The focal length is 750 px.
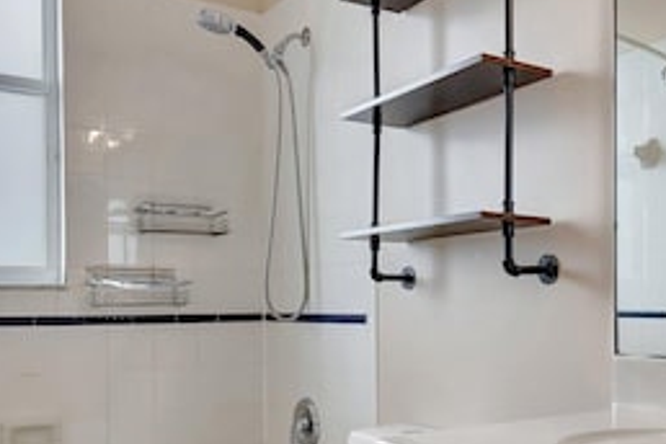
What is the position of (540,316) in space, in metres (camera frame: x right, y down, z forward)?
(0.45, 0.20, 1.56)

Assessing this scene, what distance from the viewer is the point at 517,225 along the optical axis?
1.56 m

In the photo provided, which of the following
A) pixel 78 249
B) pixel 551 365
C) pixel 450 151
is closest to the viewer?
pixel 551 365

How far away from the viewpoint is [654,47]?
4.50 ft

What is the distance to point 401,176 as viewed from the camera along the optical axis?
6.73 ft

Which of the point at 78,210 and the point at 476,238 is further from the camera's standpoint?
the point at 78,210

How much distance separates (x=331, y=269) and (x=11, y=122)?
108 cm

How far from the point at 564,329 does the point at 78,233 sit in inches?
63.3

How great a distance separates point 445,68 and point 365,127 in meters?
0.50

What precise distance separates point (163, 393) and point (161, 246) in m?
0.49

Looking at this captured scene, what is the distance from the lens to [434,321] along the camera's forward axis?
187 cm

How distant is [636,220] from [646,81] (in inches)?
10.2

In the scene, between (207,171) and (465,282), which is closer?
(465,282)

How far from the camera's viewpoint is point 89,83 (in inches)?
101

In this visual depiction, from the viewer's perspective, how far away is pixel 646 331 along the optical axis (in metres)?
1.31

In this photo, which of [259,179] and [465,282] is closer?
[465,282]

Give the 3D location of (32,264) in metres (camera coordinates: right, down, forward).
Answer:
(-0.91, 0.15, 2.48)

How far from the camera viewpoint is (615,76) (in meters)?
1.43

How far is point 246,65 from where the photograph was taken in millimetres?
2834

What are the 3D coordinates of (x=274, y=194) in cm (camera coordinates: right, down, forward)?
(-19, -8, 273)

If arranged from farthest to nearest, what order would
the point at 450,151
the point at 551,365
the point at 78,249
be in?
the point at 78,249 > the point at 450,151 > the point at 551,365

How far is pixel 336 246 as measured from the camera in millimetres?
2343

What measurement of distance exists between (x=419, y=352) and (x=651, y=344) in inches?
28.3
